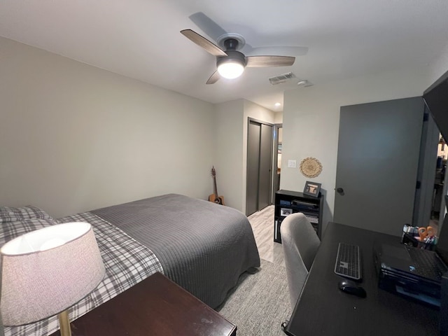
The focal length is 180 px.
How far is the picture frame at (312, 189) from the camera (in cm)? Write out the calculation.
Edges: (303, 188), (320, 192)
Physical size parallel to the image plane ≈ 25.6 cm
Size in pixels = √((320 − 303)² + (192 − 188)²) = 17 px
Distance = focal length × physical size ÷ size in pixels = 180 × 25.6 ÷ 17 = 271.1 cm
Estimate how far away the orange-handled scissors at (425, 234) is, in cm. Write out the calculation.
Edges: (418, 233), (435, 233)
Physical size parallel to the image plane ≈ 11.2 cm
Size in pixels = 435 − 418 = 17 px
Distance = focal length × physical size ÷ size in pixels = 180 × 11.2 ÷ 17 = 118.6 cm
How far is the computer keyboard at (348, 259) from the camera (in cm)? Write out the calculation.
Edges: (348, 243), (348, 279)
Physical size parallel to the image plane ≈ 21.0 cm
Size in pixels = 279 − 243 = 36 px
Distance = focal length × physical size ÷ size in pixels = 180 × 21.0 ÷ 36 = 105.0 cm
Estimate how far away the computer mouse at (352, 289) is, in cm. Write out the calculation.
Edges: (338, 285), (366, 293)
Physical size parallel to the image plane ≈ 13.5 cm
Size in pixels = √((366 − 338)² + (293 − 285)²) = 29 px
Distance = focal length × physical size ÷ size in pixels = 180 × 13.5 ÷ 29 = 83.8 cm
